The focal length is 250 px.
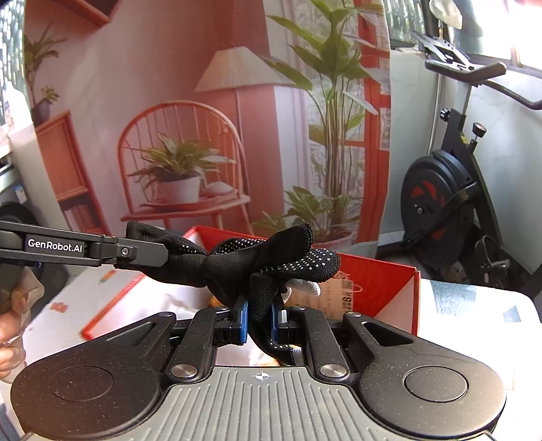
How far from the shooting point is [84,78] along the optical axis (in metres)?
0.539

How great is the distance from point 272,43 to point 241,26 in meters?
0.105

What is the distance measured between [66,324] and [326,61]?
0.935m

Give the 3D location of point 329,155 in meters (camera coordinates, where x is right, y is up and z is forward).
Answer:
(0.227, 0.260, 0.763)

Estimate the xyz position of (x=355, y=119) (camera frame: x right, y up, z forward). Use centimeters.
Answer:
(30.5, 37.1, 69.6)

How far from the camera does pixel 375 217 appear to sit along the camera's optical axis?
90.2 centimetres

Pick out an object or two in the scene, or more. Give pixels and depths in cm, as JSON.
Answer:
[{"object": "box", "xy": [379, 288], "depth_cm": 27.3}, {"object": "glove", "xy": [271, 257], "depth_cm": 13.9}]

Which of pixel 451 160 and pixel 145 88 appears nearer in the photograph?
pixel 145 88

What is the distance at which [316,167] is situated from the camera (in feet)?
2.581

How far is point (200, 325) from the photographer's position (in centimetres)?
8.5

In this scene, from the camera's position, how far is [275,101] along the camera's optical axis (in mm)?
665

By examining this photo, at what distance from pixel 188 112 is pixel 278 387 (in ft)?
2.502

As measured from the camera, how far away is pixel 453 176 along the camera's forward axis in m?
0.714

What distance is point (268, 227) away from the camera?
90.4 cm

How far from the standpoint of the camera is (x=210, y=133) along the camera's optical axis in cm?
70.9

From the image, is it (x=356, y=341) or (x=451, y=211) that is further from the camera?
(x=451, y=211)

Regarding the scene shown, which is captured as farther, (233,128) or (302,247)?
(233,128)

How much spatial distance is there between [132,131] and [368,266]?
75.1cm
